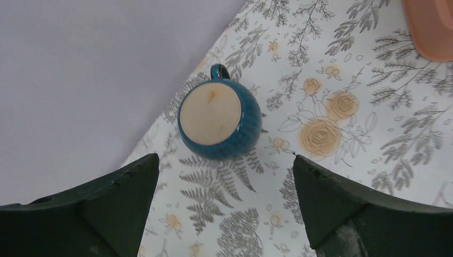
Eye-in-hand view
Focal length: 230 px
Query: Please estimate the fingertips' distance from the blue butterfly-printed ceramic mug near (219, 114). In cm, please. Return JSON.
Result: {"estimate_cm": 7.3}
